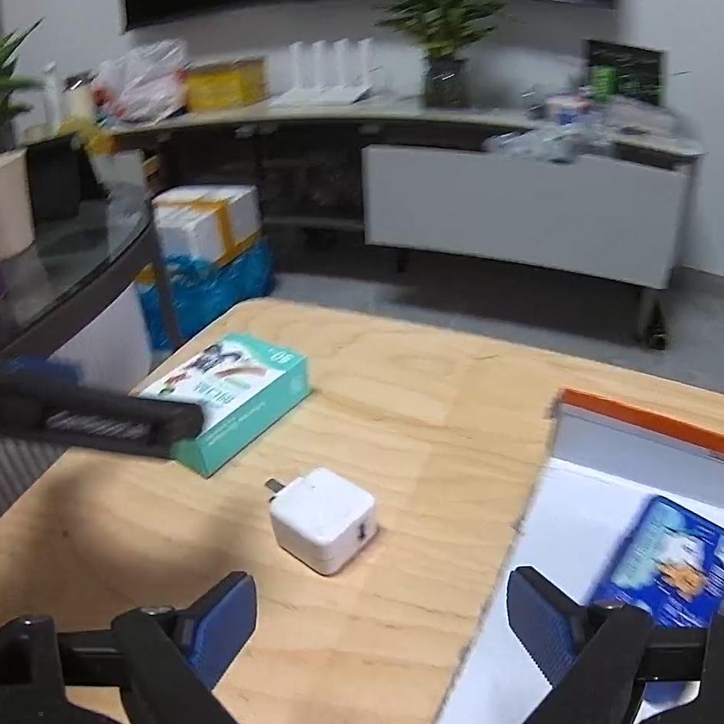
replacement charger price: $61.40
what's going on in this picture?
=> a gripper is reaching over a light wooden table with a white charger, a teal and white box and an open white box holding a blue packet, with a cluttered cabinet behind.
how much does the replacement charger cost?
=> the replacement charger costs $61.40.
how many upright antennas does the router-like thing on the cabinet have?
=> it has four upright antennas.
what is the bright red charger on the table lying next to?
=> the charger is actually white, not red, and it's near a teal and white box.
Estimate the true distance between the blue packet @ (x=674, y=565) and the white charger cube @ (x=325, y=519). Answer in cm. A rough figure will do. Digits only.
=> 16
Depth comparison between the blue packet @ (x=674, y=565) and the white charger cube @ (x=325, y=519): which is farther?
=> white charger cube
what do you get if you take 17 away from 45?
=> 28
